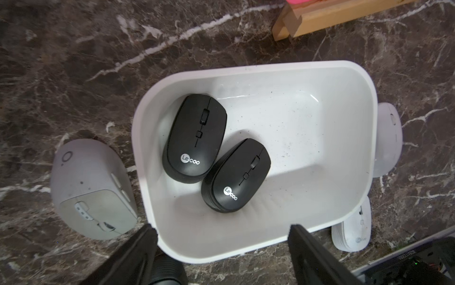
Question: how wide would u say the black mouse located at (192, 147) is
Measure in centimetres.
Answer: Maybe 5.6 centimetres.

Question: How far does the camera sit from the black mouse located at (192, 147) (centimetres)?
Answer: The camera is 17.2 centimetres from the black mouse located at (192, 147).

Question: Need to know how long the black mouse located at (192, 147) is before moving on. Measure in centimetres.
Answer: 9.4 centimetres, roughly.

